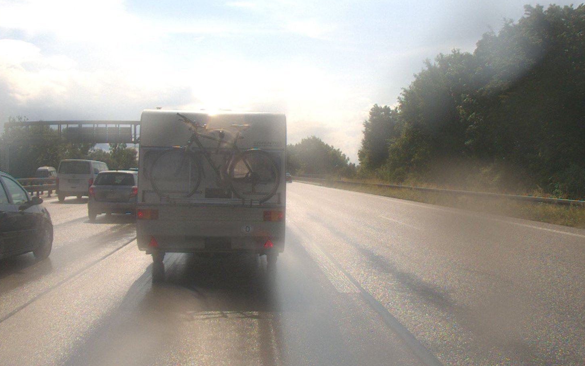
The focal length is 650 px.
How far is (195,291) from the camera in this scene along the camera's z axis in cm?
900

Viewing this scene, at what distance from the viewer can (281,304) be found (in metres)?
9.08

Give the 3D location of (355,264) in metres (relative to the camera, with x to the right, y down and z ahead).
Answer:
(1.05, 1.30, 10.98)

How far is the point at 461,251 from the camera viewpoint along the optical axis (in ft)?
43.6

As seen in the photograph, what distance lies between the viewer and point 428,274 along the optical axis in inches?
400

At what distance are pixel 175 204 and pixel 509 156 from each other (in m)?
30.5

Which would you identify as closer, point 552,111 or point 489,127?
point 552,111

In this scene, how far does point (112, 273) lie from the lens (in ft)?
31.7

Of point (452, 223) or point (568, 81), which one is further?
point (568, 81)

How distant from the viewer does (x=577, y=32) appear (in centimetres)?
2851

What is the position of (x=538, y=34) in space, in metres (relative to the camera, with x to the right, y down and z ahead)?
(10.70, -6.16, 28.69)

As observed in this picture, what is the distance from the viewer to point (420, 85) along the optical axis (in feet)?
157

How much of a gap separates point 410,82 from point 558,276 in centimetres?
4291

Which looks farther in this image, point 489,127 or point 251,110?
point 489,127

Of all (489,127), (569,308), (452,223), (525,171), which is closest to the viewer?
(569,308)

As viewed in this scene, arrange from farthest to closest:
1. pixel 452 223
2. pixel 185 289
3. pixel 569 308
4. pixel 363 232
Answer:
pixel 452 223 > pixel 363 232 > pixel 185 289 > pixel 569 308

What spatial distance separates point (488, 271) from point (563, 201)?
45.3 feet

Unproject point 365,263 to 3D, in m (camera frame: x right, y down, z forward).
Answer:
(1.25, 1.32, 11.25)

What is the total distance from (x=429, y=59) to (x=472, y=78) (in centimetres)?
1222

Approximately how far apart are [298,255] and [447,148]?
120 feet

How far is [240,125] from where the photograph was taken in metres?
8.98

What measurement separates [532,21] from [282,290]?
24741 mm

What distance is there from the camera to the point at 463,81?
36.6 metres
